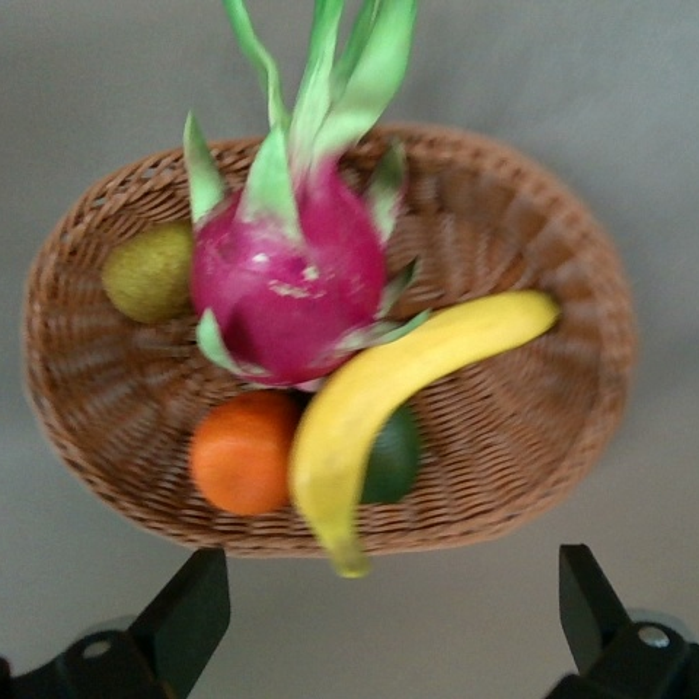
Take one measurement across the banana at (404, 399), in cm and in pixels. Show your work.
True size: about 15.0 cm
Endpoints: (309, 525), (481, 298)
Apparent size = sqrt((481 - 309)^2 + (525 - 298)^2) = 285 px
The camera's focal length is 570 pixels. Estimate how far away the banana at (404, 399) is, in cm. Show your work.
Distance from the camera = focal length * true size / apparent size = 570 * 15.0 / 285 = 30.0 cm
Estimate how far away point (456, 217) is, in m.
0.339
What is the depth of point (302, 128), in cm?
23.9
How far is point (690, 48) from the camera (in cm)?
32.7
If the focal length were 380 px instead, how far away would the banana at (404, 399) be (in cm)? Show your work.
Distance from the camera = focal length * true size / apparent size = 380 * 15.0 / 285 = 20.0 cm
